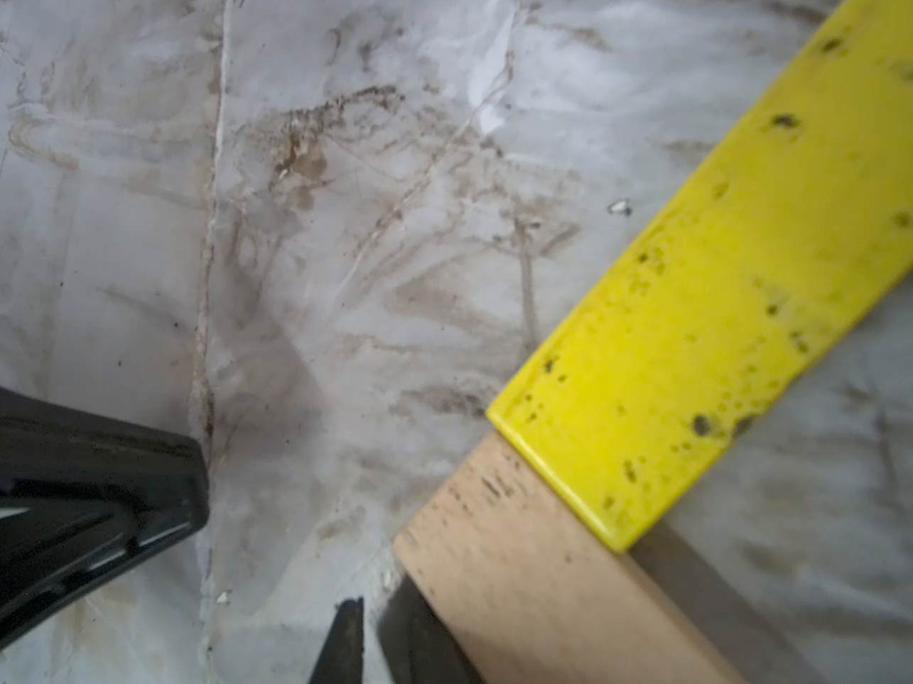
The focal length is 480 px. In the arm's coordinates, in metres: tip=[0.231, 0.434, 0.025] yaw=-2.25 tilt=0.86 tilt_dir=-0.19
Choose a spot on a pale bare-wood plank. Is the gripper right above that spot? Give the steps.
Pale bare-wood plank: pixel (566, 631)
Where the gripper would land: (403, 620)
Offset right in the image ≈ 0.035 m
Offset up in the image ≈ 0.005 m (measured in the arm's xy plane; from this camera angle, the point appears below the landing spot)
Image right, in the arm's axes = (cos(yaw), sin(yaw)) = (cos(-2.25), sin(-2.25)) = (-0.628, -0.778)
Image up, in the arm's axes = (-sin(yaw), cos(yaw)) = (0.778, -0.628)
Move = offset right · image right + offset up · image up = 0.035 · (-0.628, -0.778) + 0.005 · (0.778, -0.628) = (-0.018, -0.030) m
Goal = tip + move = (0.231, 0.434) + (-0.018, -0.030) = (0.213, 0.404) m
Distance to move = √((-0.018)² + (-0.030)²) = 0.035 m
Lined up (within 0.02 m)? 0.035 ≥ 0.02, so no
